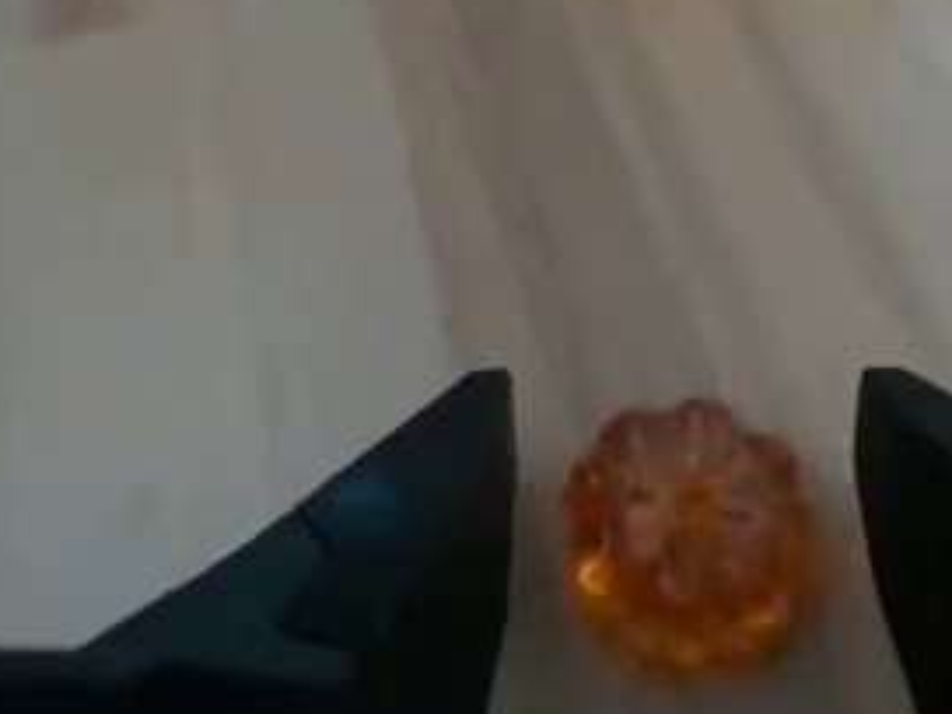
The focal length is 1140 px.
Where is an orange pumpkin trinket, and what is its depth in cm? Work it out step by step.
Position in the image: (684, 495)
Edge pixels: (673, 406), (705, 663)
Size in pixels = sqrt((705 - 673)^2 + (663 - 406)^2) = 259 px
Real size ≈ 2.5 cm
Distance from the camera = focal length * real size / size in pixels = 1140 * 2.5 / 259 = 11.0 cm
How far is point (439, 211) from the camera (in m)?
0.131
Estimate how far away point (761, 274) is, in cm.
12.6
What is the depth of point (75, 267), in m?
0.125
